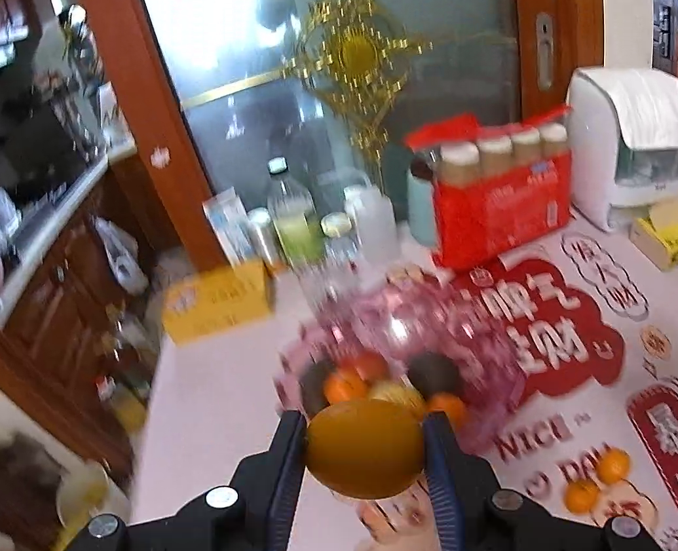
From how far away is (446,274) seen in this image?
2.060 feet

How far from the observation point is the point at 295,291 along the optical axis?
674mm

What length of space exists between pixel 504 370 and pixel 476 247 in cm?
24.5

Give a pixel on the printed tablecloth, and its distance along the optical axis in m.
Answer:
(674, 468), 0.302 m

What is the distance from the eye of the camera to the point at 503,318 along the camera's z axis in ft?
1.755

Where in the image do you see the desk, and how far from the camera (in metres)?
[202,455], 0.464 metres

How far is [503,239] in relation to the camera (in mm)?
607

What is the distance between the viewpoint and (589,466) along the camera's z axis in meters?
0.344

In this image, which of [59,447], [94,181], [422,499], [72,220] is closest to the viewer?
[422,499]

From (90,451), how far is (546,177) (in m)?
1.503

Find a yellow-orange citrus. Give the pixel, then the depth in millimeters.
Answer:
[365, 449], 100 millimeters

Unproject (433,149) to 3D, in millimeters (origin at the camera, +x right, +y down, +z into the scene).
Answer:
(127, -176, 526)

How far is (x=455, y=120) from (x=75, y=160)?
1889 mm

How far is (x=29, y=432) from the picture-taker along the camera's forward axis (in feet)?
3.175

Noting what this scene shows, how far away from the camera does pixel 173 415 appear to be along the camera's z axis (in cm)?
52.4

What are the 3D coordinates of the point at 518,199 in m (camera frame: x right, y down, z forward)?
(0.276, -0.124, 0.576)

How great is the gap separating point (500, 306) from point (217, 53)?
591 millimetres

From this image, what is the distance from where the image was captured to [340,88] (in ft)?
2.060

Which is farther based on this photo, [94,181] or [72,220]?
[94,181]

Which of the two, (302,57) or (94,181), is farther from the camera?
(94,181)

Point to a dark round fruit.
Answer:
[433, 372]
